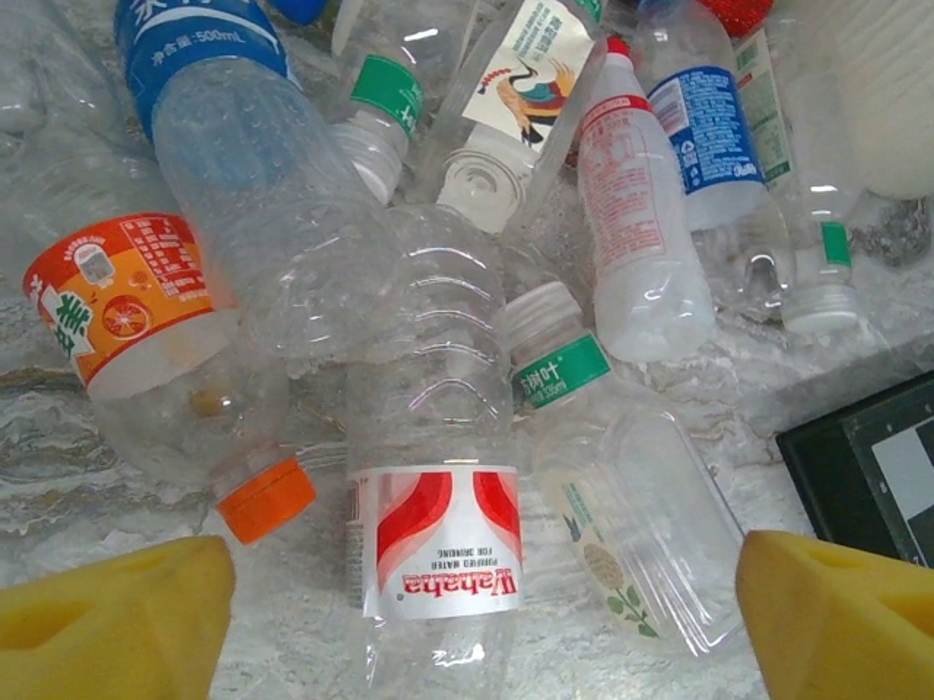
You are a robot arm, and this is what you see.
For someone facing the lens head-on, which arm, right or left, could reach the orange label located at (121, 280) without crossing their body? Right
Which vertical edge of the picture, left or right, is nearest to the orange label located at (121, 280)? Left
